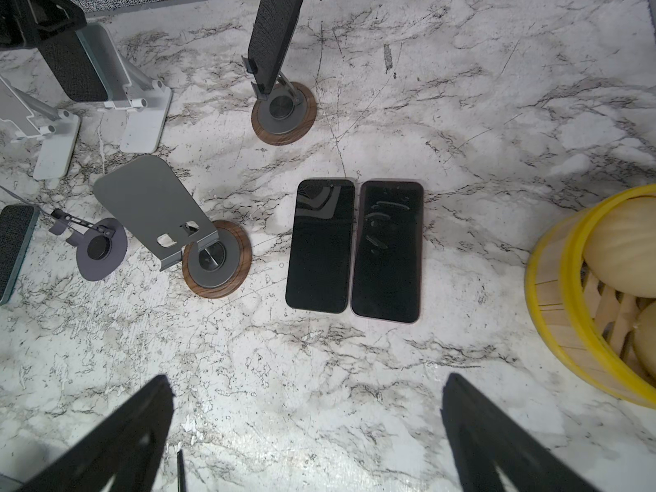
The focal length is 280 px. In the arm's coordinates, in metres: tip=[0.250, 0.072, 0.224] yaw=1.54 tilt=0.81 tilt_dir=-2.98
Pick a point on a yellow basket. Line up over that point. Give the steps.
Yellow basket: pixel (532, 280)
Going straight down, the gripper lands at: (347, 357)
Error right in the image ~ 0.180 m
Error up in the image ~ 0.070 m
Image right, in the arm's axes = (cos(yaw), sin(yaw)) = (cos(1.54), sin(1.54)) = (0.031, 1.000)
Image up, in the arm's axes = (-sin(yaw), cos(yaw)) = (-1.000, 0.031)
Move = error right * image right + error up * image up = 0.180 * (0.031, 1.000) + 0.070 * (-1.000, 0.031) = (-0.064, 0.182) m
Target = tip + move = (0.250, 0.072) + (-0.064, 0.182) = (0.186, 0.254) m
Length of the move = sqrt((-0.064)**2 + 0.182**2) = 0.193 m
Lined up to begin with (within 0.02 m)? 0.193 >= 0.02, so no
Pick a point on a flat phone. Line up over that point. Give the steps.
Flat phone: pixel (320, 248)
Going straight down, the gripper lands at: (347, 357)
Error right in the image ~ -0.027 m
Error up in the image ~ 0.111 m
Image right, in the arm's axes = (cos(yaw), sin(yaw)) = (cos(1.54), sin(1.54)) = (0.031, 1.000)
Image up, in the arm's axes = (-sin(yaw), cos(yaw)) = (-1.000, 0.031)
Move = error right * image right + error up * image up = -0.027 * (0.031, 1.000) + 0.111 * (-1.000, 0.031) = (-0.112, -0.024) m
Target = tip + move = (0.250, 0.072) + (-0.112, -0.024) = (0.138, 0.048) m
Length of the move = sqrt((-0.112)**2 + (-0.024)**2) = 0.115 m
Lined up to begin with (within 0.02 m)? 0.115 >= 0.02, so no
